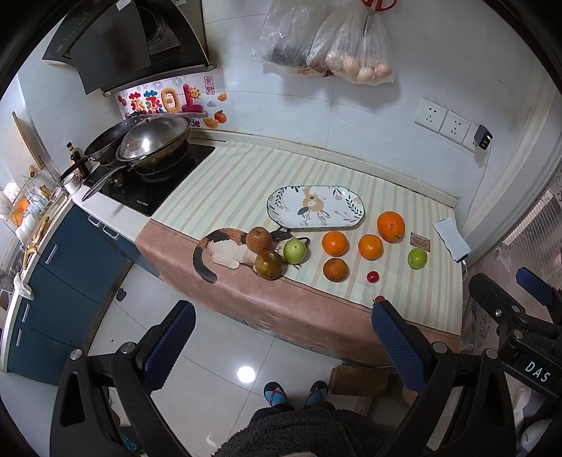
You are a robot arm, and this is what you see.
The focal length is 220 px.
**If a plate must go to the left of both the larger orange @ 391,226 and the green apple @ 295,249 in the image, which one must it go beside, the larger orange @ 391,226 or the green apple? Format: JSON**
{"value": "the green apple"}

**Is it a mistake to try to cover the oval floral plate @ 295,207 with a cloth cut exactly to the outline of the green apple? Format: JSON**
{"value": "yes"}

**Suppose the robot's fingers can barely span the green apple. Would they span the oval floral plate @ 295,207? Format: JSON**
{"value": "no"}

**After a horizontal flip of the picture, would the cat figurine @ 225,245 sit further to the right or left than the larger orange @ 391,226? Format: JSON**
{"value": "right"}

